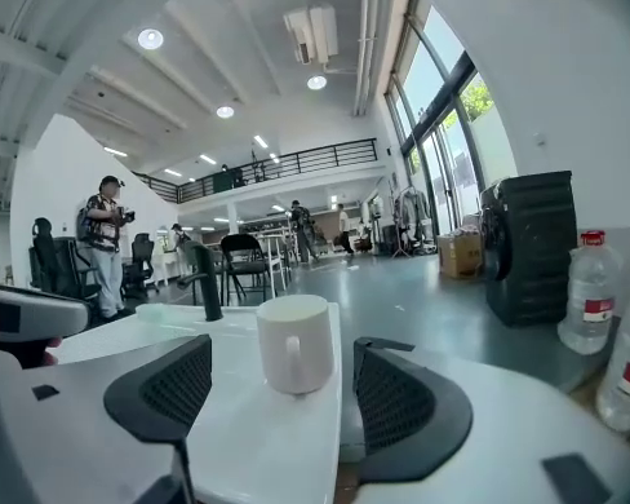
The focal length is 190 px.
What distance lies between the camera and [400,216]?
4.009 m

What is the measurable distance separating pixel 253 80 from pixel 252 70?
0.412 meters

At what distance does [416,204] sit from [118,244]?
4904 millimetres

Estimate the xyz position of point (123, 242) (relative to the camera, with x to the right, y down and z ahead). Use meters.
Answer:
(-3.657, -0.149, 2.683)

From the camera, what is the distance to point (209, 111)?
5.099m

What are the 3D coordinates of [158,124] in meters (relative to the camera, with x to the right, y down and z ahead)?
(-5.310, -4.481, 4.659)

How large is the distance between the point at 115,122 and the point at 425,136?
28.532ft

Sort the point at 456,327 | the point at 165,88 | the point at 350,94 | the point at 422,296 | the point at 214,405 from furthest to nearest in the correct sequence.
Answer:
1. the point at 350,94
2. the point at 165,88
3. the point at 422,296
4. the point at 456,327
5. the point at 214,405

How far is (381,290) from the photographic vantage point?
82.27 inches

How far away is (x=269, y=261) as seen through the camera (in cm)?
204.9

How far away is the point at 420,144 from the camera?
11.897 ft

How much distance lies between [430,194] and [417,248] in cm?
112.7

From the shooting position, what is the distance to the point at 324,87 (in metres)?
4.915

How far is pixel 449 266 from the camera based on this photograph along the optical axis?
2075mm

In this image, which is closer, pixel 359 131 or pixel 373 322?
pixel 373 322

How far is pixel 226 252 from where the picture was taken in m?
1.858

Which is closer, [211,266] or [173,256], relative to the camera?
[211,266]

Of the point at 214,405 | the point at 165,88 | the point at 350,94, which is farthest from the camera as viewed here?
the point at 350,94

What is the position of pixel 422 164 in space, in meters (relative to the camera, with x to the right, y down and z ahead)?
(2.272, -1.749, 3.672)

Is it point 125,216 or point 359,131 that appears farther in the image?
point 359,131

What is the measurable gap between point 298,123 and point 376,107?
2.424m

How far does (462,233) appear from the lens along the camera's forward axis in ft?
6.235

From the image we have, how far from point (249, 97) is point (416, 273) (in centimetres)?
670.5
